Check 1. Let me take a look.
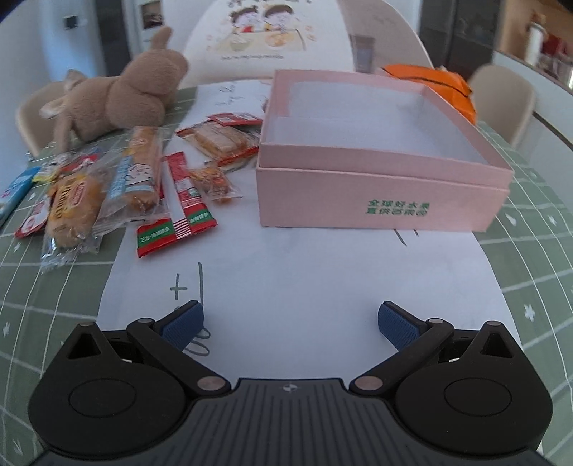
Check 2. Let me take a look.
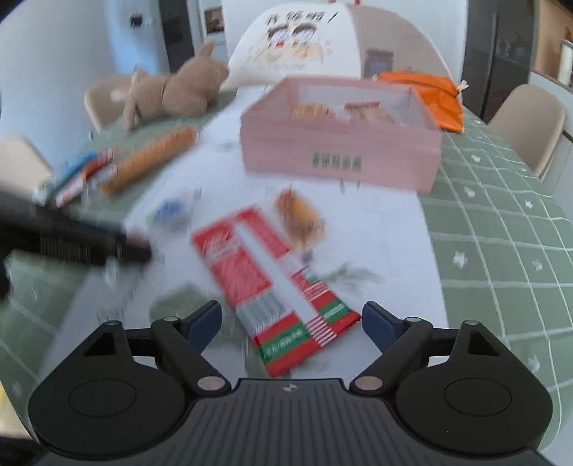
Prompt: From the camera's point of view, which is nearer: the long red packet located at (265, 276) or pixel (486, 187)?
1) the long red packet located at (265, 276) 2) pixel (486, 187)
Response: 1) the long red packet located at (265, 276)

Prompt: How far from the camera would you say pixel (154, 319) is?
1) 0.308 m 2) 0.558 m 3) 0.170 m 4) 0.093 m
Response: 3) 0.170 m

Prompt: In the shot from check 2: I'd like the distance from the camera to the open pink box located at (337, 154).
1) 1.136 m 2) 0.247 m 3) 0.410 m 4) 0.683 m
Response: 2) 0.247 m

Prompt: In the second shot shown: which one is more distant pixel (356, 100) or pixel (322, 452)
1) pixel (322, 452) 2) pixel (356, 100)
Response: 2) pixel (356, 100)

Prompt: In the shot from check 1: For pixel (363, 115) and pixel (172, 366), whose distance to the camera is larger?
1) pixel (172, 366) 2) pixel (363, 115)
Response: 2) pixel (363, 115)

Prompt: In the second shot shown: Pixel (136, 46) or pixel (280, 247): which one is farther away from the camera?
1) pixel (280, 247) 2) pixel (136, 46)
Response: 2) pixel (136, 46)

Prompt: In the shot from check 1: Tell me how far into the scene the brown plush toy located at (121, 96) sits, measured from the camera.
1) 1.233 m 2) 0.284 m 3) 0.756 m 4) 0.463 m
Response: 2) 0.284 m

